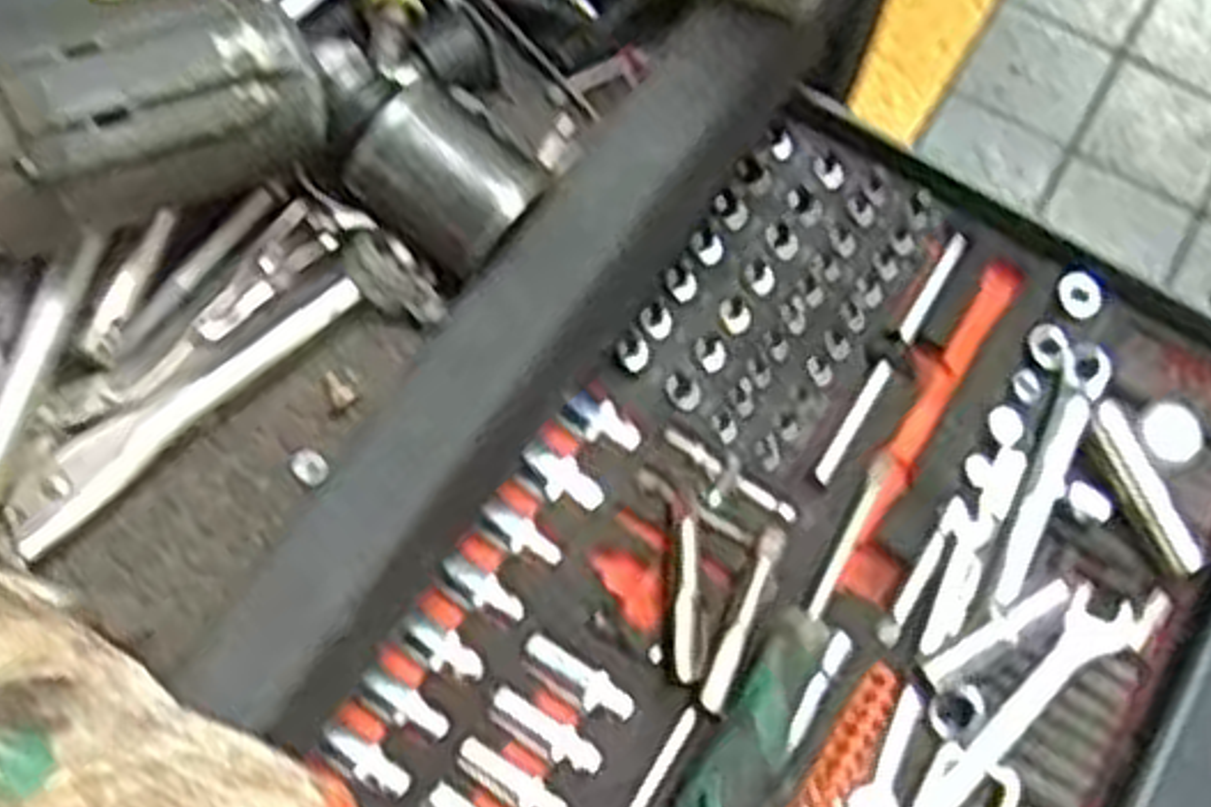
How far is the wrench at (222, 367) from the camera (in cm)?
51.9
